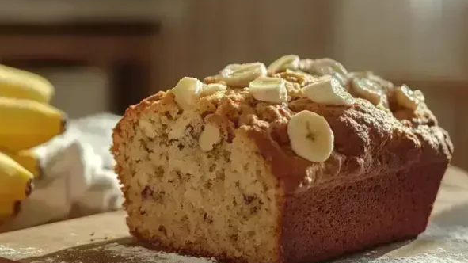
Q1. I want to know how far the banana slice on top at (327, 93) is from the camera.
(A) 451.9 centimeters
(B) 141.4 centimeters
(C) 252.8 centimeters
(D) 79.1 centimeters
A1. D

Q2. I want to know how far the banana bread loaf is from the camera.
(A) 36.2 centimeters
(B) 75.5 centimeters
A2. B

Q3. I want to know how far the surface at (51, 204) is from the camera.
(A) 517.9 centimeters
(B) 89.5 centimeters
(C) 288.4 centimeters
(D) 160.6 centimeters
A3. B

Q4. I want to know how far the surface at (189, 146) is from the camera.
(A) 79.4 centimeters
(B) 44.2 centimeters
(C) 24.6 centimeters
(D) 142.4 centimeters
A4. A

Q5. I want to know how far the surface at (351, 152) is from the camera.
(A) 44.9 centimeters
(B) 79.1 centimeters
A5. B

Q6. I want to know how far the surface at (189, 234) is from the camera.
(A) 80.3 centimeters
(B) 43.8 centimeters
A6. A

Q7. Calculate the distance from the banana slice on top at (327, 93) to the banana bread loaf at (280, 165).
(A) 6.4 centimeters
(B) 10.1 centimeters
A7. A

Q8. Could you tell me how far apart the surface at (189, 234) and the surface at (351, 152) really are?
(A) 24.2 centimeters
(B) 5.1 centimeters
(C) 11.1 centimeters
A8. C

